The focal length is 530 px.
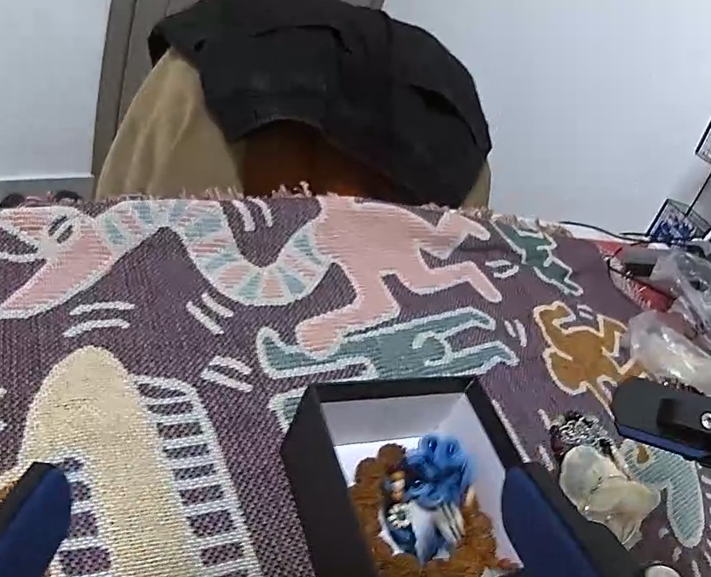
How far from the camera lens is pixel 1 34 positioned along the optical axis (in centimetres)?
110.4

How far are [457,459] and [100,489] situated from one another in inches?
7.20

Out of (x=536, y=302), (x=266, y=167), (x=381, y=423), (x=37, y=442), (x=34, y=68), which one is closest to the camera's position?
(x=37, y=442)

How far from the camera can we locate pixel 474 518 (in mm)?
256

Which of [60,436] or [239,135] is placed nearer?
[60,436]

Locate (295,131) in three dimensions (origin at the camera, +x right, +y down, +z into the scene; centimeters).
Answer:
(-7.3, -20.3, 65.2)

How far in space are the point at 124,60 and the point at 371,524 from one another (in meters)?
1.552

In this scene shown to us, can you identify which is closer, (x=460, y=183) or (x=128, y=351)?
(x=128, y=351)

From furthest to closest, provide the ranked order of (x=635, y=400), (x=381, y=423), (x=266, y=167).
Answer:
(x=266, y=167), (x=381, y=423), (x=635, y=400)

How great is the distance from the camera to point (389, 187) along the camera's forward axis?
0.716m

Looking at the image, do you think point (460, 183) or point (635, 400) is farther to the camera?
point (460, 183)

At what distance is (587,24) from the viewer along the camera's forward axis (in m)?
1.048

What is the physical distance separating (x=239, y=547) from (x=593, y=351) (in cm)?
39.2

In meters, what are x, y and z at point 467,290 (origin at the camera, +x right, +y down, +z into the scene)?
(0.105, 0.001, 0.485)

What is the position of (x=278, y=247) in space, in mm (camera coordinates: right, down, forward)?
(-61, -33, 419)

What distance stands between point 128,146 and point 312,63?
9.88 inches

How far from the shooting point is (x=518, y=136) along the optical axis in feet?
4.182

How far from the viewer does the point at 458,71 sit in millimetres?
749

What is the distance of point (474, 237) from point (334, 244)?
0.576ft

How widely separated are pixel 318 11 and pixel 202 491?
1.982 ft

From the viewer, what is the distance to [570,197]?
1165 mm

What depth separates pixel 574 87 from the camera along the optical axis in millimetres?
1110

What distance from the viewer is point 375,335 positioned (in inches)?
15.16
